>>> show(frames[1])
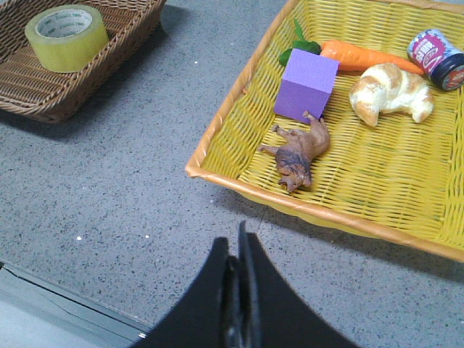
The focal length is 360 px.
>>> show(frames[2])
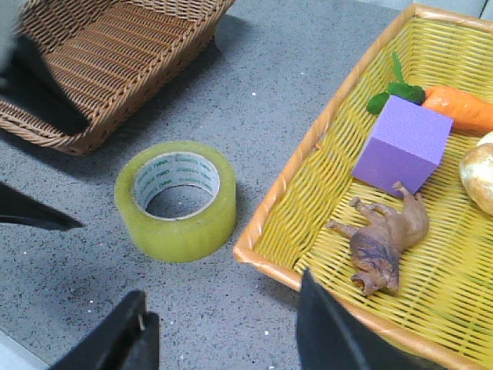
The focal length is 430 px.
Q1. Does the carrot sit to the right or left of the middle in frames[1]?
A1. right

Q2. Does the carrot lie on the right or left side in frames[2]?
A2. right

